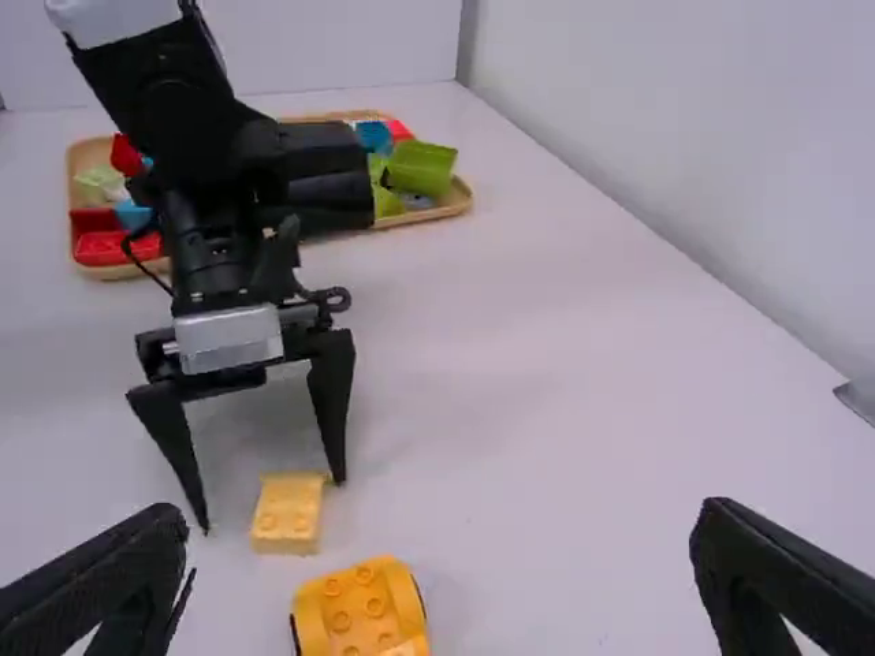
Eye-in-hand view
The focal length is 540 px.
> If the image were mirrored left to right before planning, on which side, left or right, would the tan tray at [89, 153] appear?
right
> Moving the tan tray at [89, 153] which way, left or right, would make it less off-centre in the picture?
right
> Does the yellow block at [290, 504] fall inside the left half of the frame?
yes
